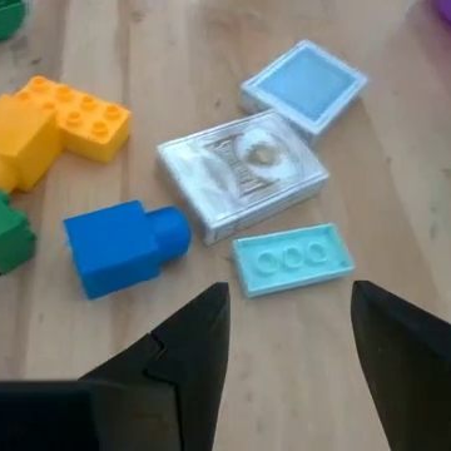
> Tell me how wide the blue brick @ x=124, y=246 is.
Approx. 4.1 cm.
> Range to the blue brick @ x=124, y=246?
Approx. 19.2 cm.
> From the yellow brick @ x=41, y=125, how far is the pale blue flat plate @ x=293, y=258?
Approx. 15.7 cm.
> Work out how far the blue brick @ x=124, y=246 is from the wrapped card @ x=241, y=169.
Approx. 8.8 cm.
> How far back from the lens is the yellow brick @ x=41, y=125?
Approx. 21.9 cm.
